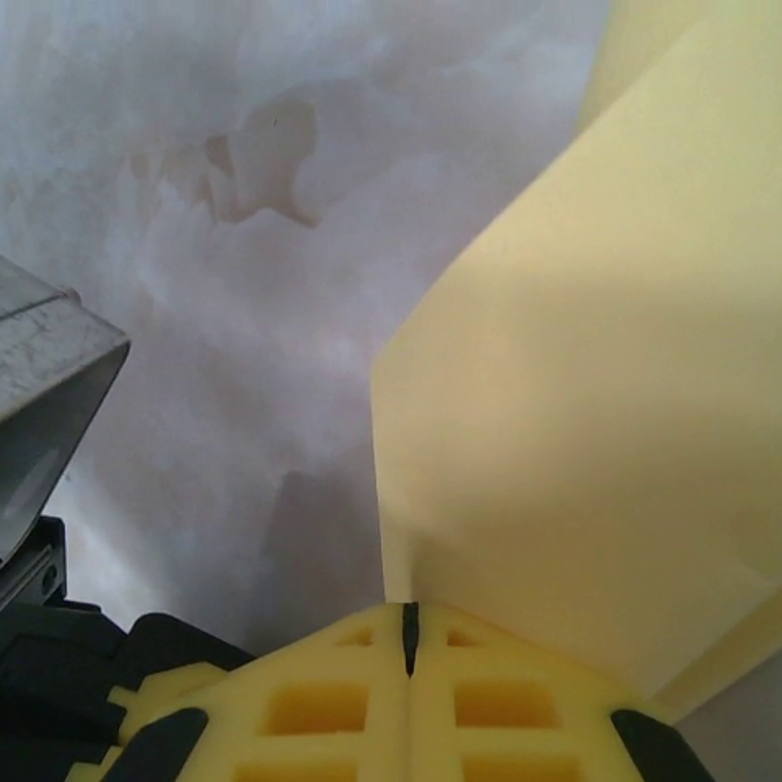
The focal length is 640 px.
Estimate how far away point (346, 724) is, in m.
0.07
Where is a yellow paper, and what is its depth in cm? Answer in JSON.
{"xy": [657, 386], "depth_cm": 6.9}
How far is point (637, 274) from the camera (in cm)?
6.9
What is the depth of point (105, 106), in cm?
18.6
